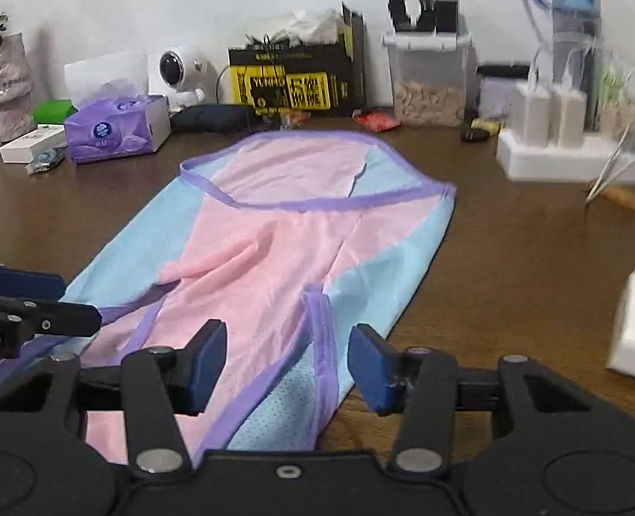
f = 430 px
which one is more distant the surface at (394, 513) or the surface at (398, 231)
The surface at (398, 231)
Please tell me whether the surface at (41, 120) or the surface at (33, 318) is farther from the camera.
The surface at (41, 120)
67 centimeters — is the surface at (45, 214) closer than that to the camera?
Yes
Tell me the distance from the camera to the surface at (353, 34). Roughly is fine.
56 centimeters
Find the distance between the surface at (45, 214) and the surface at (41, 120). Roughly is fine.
47 centimeters
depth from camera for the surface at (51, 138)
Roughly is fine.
64 centimeters
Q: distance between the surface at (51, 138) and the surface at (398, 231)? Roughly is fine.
62 centimeters
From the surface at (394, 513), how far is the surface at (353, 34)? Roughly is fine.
62 centimeters
